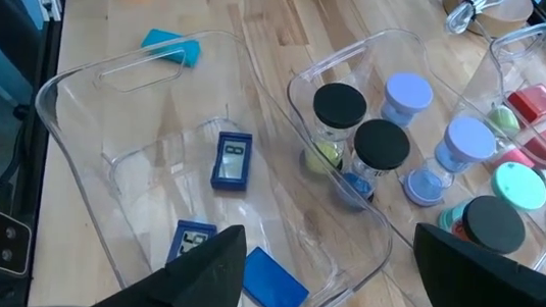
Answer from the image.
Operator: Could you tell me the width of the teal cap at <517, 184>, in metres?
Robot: about 0.044 metres
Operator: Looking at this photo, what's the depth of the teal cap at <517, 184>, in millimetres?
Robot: about 268 millimetres
